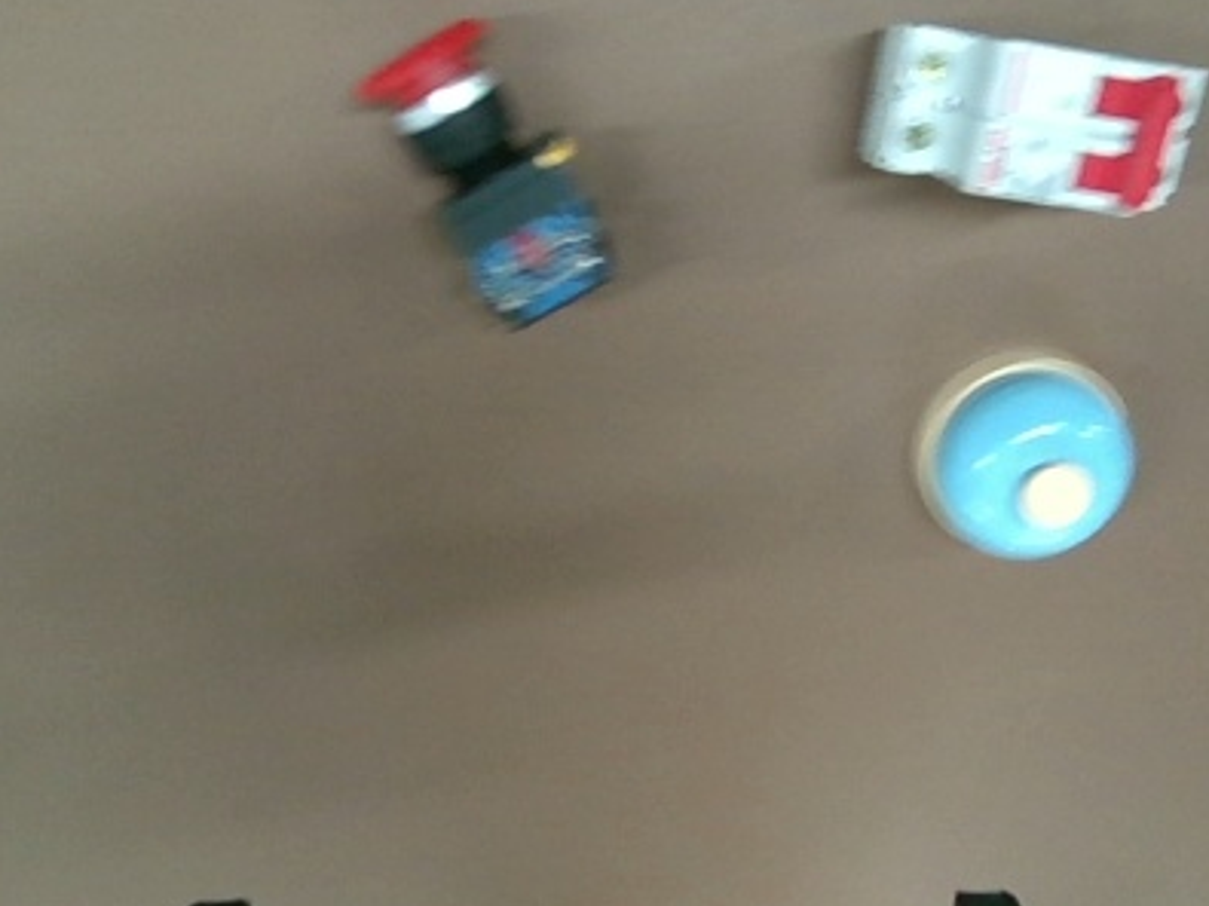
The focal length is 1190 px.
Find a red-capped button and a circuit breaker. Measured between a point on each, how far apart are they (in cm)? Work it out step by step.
Red-capped button: pixel (491, 191), depth ≈ 31.5 cm
Circuit breaker: pixel (1033, 120), depth ≈ 27.9 cm
Offset in the image plane ≈ 13.4 cm
Depth offset = 31.5 − 27.9 = 3.6 cm
Distance = √(offset in the image plane² + depth offset²) = √(13.4² + 3.6²) = 13.9 cm
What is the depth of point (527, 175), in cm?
31.4
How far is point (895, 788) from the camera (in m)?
0.431
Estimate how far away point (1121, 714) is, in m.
0.423
